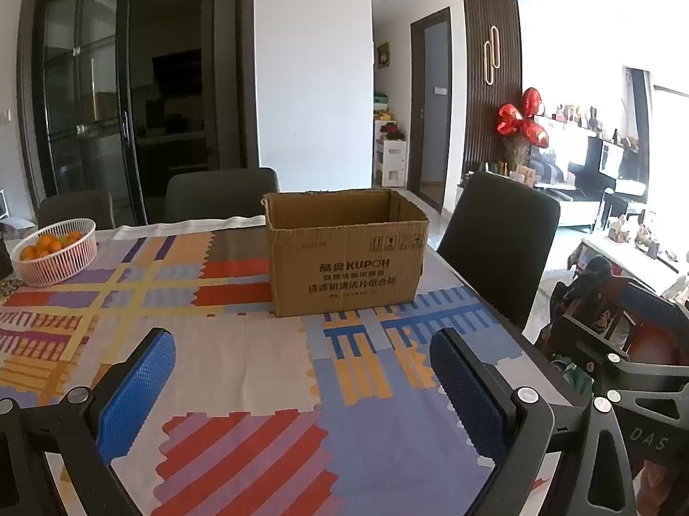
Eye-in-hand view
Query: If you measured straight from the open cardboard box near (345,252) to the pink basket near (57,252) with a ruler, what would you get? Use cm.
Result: About 59.8 centimetres apart.
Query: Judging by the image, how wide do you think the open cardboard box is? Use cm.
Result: Around 23.1 centimetres, I'd say.
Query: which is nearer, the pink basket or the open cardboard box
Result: The open cardboard box is in front.
